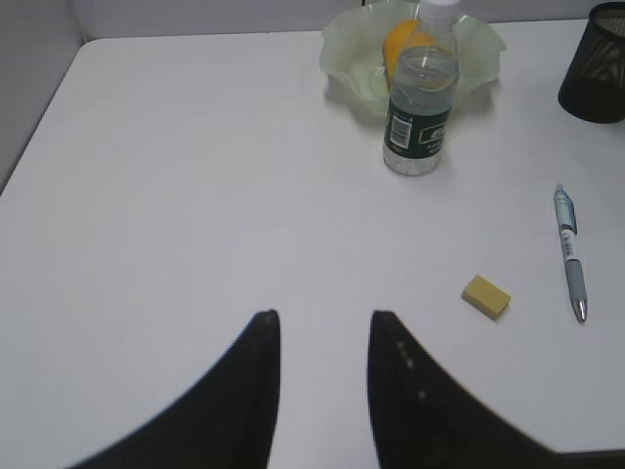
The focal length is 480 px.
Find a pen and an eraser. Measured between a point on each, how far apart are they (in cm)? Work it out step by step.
Pen: pixel (569, 254), depth ≈ 41.2 cm
Eraser: pixel (485, 296), depth ≈ 38.5 cm
Gap across the image ≈ 8.7 cm
Depth gap = 41.2 − 38.5 = 2.7 cm
Straight-line distance = √(gap across the image² + depth gap²) = √(8.7² + 2.7²) = 9.1 cm
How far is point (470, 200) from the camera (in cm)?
46.6
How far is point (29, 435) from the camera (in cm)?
33.6
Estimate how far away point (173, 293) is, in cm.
40.8
